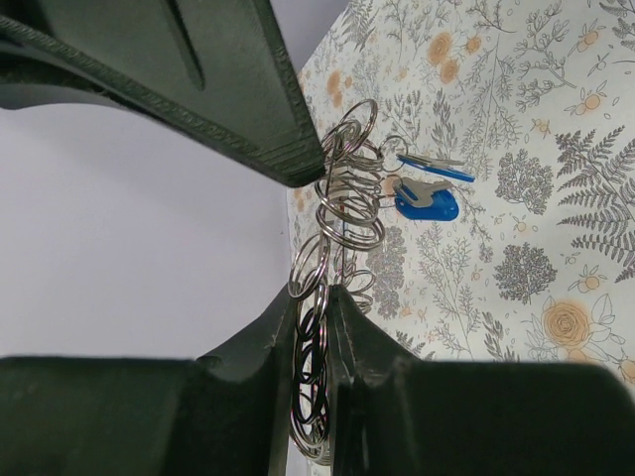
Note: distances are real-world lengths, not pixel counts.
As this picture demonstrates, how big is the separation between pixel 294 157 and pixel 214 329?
68.8 cm

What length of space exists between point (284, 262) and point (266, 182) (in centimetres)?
18.9

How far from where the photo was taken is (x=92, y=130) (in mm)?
728

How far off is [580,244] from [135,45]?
362 millimetres

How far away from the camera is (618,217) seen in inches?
12.06

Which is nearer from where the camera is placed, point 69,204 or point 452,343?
point 452,343

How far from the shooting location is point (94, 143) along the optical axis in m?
0.722

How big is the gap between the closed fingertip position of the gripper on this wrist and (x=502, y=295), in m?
0.308

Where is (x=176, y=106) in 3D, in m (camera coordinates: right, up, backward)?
(-0.036, 0.034, -0.096)

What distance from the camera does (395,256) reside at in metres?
0.536

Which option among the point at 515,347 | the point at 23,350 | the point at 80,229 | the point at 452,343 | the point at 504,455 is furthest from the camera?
the point at 80,229

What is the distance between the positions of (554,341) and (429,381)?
37.9 cm

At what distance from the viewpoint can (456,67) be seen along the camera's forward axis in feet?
1.515

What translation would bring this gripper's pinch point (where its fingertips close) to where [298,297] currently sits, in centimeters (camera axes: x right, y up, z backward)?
(-0.3, 0.2, 2.8)

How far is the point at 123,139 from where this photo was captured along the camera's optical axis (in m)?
0.752

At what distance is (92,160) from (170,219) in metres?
0.174

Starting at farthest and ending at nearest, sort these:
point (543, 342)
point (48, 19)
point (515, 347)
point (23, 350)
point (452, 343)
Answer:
point (23, 350) → point (452, 343) → point (515, 347) → point (543, 342) → point (48, 19)

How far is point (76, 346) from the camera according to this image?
61.4cm

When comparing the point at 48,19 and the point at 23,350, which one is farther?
the point at 23,350

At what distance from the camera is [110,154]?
2.399 feet

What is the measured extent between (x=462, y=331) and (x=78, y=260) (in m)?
0.616

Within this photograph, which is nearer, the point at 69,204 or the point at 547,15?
the point at 547,15

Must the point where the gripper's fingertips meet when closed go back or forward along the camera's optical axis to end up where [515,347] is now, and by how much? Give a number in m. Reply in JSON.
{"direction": "forward", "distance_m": 0.226}

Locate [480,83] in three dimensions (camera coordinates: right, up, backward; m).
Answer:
(0.181, 0.179, -0.430)

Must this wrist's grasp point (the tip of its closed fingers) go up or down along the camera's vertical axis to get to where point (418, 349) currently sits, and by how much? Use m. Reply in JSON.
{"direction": "down", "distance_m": 0.116}

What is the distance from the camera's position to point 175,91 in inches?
3.76

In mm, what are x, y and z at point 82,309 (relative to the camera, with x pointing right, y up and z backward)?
(-392, -111, -632)
